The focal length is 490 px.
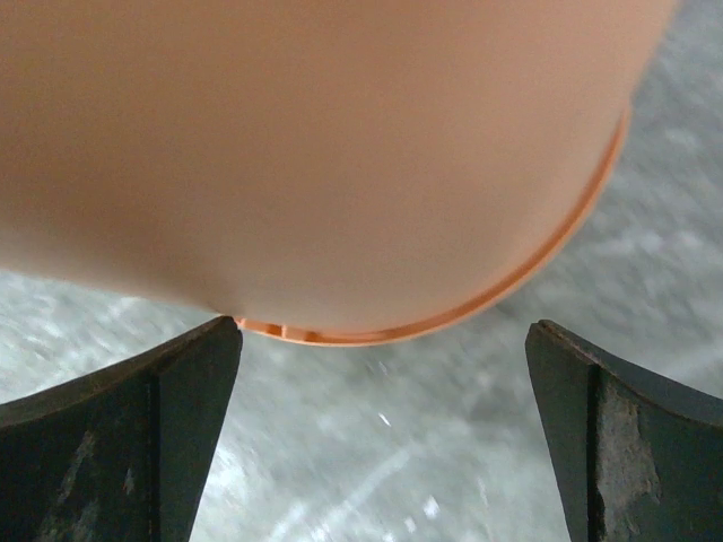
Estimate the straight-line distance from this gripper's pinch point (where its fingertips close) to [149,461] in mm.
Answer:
71

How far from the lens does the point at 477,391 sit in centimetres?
20.1

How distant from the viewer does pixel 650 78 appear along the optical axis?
20.2 cm

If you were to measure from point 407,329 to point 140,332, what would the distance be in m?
0.130

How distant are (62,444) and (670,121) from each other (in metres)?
0.232

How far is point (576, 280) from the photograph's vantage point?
197 millimetres

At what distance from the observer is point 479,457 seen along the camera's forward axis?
19.7 cm

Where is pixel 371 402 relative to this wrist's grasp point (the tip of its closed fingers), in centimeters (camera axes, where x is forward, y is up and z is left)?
(6.2, -3.8, 0.2)

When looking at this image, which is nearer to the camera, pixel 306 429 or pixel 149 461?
pixel 149 461

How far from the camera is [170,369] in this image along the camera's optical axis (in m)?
0.109

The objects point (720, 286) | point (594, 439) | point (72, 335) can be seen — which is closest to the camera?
point (594, 439)

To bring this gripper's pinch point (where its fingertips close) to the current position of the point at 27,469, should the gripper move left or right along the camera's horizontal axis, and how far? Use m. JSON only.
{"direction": "left", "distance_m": 0.052}

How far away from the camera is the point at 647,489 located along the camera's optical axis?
7.3 centimetres

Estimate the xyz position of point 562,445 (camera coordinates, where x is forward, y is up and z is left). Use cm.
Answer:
(11.4, -4.2, -4.8)

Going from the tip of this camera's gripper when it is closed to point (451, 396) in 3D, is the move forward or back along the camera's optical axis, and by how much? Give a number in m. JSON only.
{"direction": "forward", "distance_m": 0.054}

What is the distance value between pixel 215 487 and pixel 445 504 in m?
0.102

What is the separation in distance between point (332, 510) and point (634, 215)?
0.178m

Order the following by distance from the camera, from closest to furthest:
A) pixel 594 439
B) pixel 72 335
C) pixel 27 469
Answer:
pixel 27 469
pixel 594 439
pixel 72 335

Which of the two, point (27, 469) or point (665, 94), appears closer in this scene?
point (27, 469)

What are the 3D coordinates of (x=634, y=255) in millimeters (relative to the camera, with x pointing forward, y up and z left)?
(193, 6, -113)

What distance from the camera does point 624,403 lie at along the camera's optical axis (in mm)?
81

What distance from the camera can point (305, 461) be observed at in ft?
0.703

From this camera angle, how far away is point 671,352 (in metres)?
0.184

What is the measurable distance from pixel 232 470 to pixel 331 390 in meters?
0.057

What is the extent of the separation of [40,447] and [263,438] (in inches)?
6.16

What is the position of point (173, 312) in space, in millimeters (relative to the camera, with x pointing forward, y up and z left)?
(241, -20, 89)
